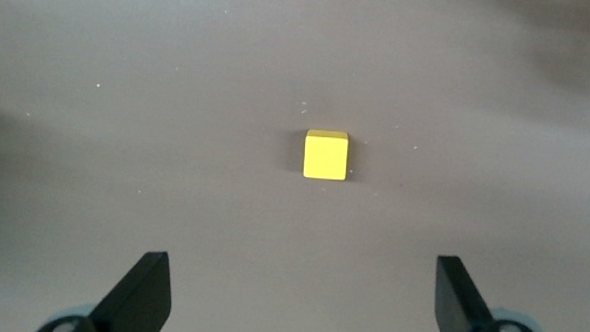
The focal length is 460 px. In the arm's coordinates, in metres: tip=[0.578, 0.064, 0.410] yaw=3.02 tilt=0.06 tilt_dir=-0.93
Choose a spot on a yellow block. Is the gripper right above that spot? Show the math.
Yellow block: pixel (325, 158)
Where the gripper would land: (338, 123)
Gap right in the picture ≈ -0.015 m
Gap up in the picture ≈ -0.036 m
Picture right, in the arm's axes = (cos(yaw), sin(yaw)) = (cos(3.02), sin(3.02)) = (-0.993, 0.121)
Picture up, in the arm's axes = (-sin(yaw), cos(yaw)) = (-0.121, -0.993)
Move = gap right * picture right + gap up * picture up = -0.015 * (-0.993, 0.121) + (-0.036) * (-0.121, -0.993) = (0.019, 0.034) m
Goal = tip + move = (0.578, 0.064) + (0.019, 0.034) = (0.597, 0.098) m
Length of the move = sqrt(0.019^2 + 0.034^2) = 0.039 m
Lined up (within 0.02 m)? 0.039 >= 0.02, so no
